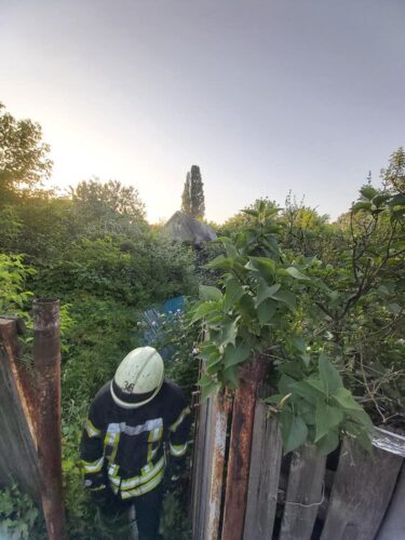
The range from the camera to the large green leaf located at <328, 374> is 2.8 ft.
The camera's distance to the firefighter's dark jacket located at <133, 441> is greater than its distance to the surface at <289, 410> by 2.2 ft.
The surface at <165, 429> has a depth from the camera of 5.3 ft.
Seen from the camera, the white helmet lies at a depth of 4.8 ft.
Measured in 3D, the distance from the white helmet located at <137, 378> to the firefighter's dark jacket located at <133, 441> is 1.2 ft.
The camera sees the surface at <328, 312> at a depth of 4.8 ft.
